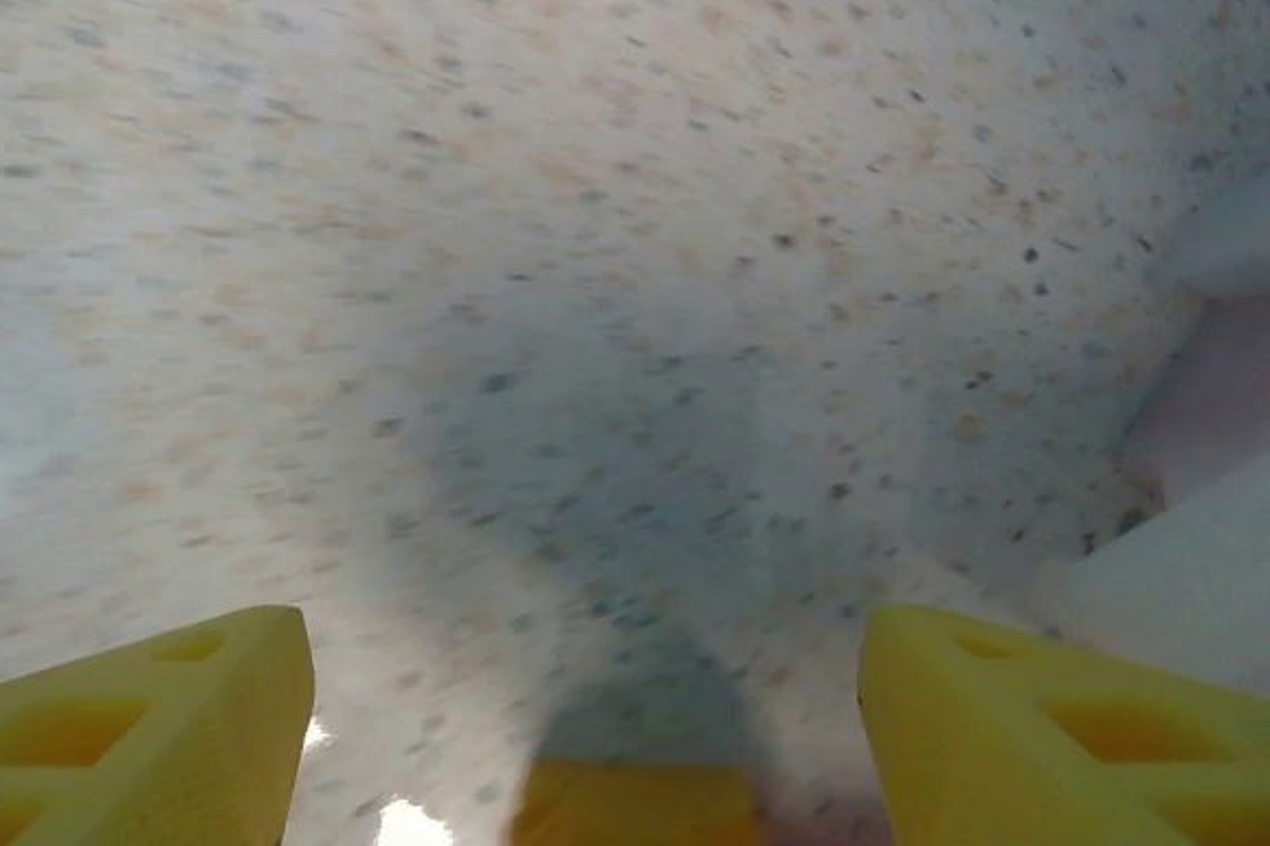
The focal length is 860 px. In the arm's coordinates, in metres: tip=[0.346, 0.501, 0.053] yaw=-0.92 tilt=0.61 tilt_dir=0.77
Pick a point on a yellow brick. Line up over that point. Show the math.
Yellow brick: at (633, 805)
Where the gripper would land: (602, 592)
Offset right in the image ≈ 0.004 m
Offset up in the image ≈ -0.028 m
Image right, in the arm's axes = (cos(yaw), sin(yaw)) = (cos(-0.92), sin(-0.92)) = (0.606, -0.796)
Image up, in the arm's axes = (-sin(yaw), cos(yaw)) = (0.796, 0.606)
Move = offset right * image right + offset up * image up = 0.004 * (0.606, -0.796) + (-0.028) * (0.796, 0.606) = (-0.020, -0.020) m
Target = tip + move = (0.346, 0.501) + (-0.020, -0.020) = (0.326, 0.481) m
Length of the move = sqrt((-0.020)^2 + (-0.020)^2) = 0.028 m
Lined up to begin with (within 0.02 m)? 0.028 >= 0.02, so no
